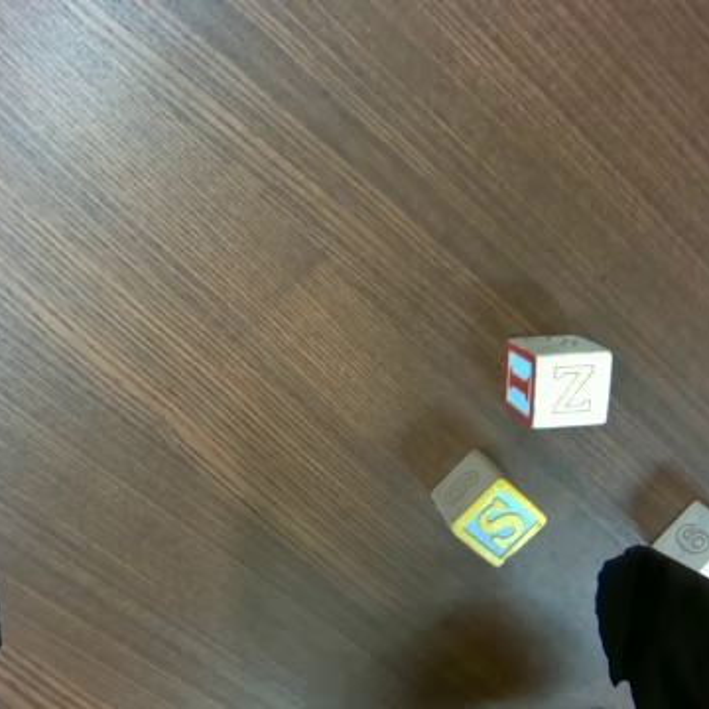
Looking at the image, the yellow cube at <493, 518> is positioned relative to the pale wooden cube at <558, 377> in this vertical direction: down.
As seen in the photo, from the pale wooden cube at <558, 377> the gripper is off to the left.
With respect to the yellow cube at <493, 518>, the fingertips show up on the left side of the frame.
